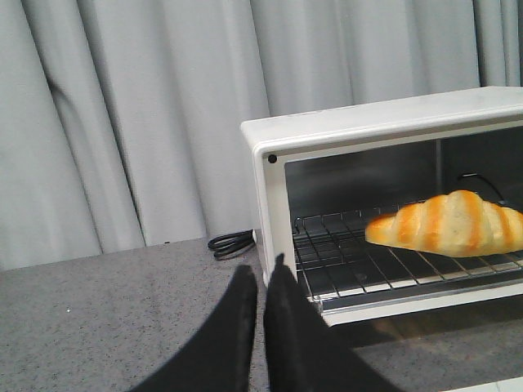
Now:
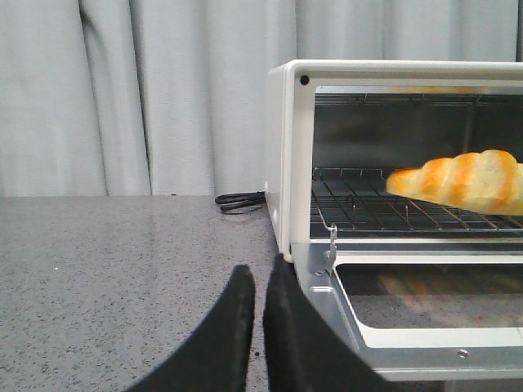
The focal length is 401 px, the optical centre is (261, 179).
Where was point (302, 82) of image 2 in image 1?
[271, 161]
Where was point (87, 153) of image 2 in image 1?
[76, 216]
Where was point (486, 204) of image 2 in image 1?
[458, 251]
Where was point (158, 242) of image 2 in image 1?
[157, 308]
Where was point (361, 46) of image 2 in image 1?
[328, 73]
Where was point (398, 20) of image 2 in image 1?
[360, 42]
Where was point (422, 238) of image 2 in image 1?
[405, 283]
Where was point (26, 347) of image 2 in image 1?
out of view
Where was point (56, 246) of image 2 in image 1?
[60, 326]
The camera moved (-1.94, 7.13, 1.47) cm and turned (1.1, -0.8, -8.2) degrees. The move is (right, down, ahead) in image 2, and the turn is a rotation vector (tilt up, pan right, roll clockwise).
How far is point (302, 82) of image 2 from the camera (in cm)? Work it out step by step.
Same point in image 1: (271, 161)
Lens distortion: small
With the camera's turn undone = (271, 161) rotated by (-1.1, 0.8, 8.2) degrees = (278, 171)
Shift in y = 171 - 82 = 89 px
Pixels from centre = 171 - 179 = -8 px
Depth = (focal length * move down - pixels from centre * move ahead) / shift = (401 * 7.13 - (-8) * 1.47) / 89 = (2859.13 - (-11.76)) / 89 = 2870.89 / 89 = 32.3 cm
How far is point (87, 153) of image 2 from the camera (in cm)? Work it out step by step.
Same point in image 1: (76, 216)
Lens distortion: small
With the camera's turn undone = (76, 216) rotated by (-1.1, 0.8, 8.2) degrees = (79, 197)
Shift in y = 197 - 153 = 44 px
Pixels from centre = 197 - 179 = 18 px
Depth = (focal length * move down - pixels from centre * move ahead) / shift = (401 * 7.13 - 18 * 1.47) / 44 = (2859.13 - 26.46) / 44 = 2832.67 / 44 = 64.4 cm
